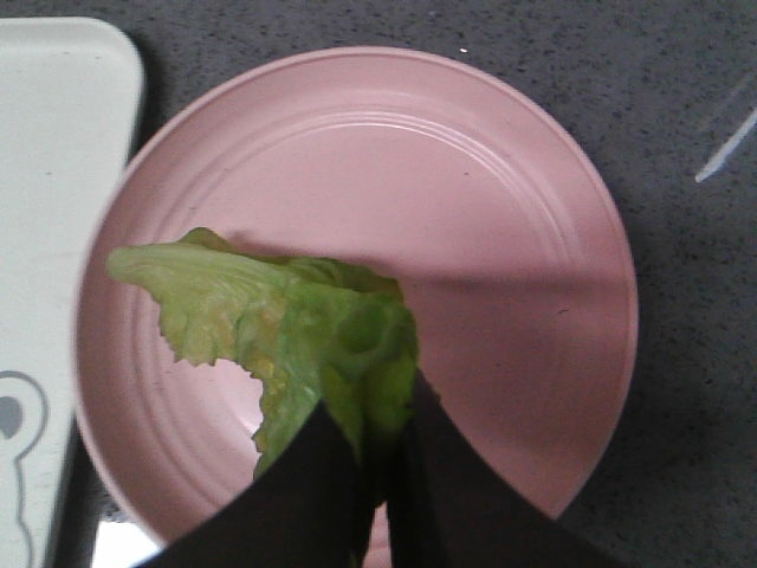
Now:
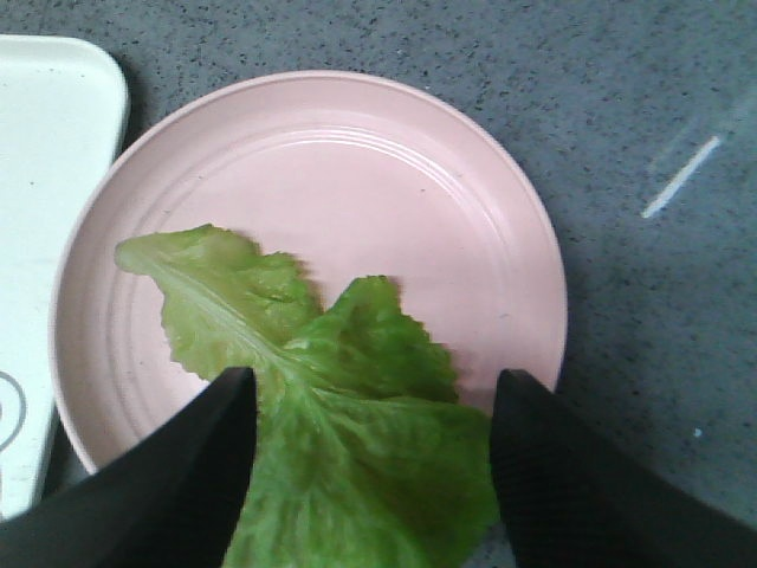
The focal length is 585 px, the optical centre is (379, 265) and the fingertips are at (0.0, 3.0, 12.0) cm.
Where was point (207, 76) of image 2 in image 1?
[226, 51]
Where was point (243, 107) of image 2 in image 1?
[268, 91]
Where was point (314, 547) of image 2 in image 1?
out of view
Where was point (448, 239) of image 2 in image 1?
[494, 226]
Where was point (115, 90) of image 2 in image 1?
[132, 71]
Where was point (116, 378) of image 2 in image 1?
[143, 390]
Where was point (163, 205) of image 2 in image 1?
[188, 201]
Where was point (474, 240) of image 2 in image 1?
[526, 227]
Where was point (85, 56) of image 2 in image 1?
[100, 36]
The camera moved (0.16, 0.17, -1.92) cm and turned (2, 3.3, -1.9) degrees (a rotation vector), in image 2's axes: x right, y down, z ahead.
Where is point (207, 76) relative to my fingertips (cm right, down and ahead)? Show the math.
Same point in image 1: (226, 51)
Lens distortion: small, but the parallax is too slight for a reliable depth
Depth ~ 28.8 cm
Right of the camera = (x - centre x) * depth / focal length = (207 - 379) * 28.8 / 585 = -8.5 cm
Down from the camera = (y - centre y) * depth / focal length = (76 - 265) * 28.8 / 585 = -9.3 cm
Offset = (right, down, depth) - fingertips = (-8.5, -9.3, 28.8) - (0.0, 3.0, 12.0) = (-8.5, -12.3, 16.8) cm
Would the fingertips close on that exact spot? no
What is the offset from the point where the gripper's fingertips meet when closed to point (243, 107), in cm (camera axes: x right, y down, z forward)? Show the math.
Same point in image 1: (268, 91)
Lens distortion: small
With the camera's turn undone = (268, 91) rotated by (-2, -3.3, 1.9) degrees = (239, 107)
Disparity in x = 239 - 243 = -4 px, too small to triangulate
Depth ~ 25.8 cm
Right of the camera = (x - centre x) * depth / focal length = (243 - 379) * 25.8 / 585 = -6.0 cm
Down from the camera = (y - centre y) * depth / focal length = (107 - 265) * 25.8 / 585 = -7.0 cm
Offset = (right, down, depth) - fingertips = (-6.0, -7.0, 25.8) - (0.0, 3.0, 12.0) = (-6.0, -10.0, 13.8) cm
Would the fingertips close on that exact spot? no
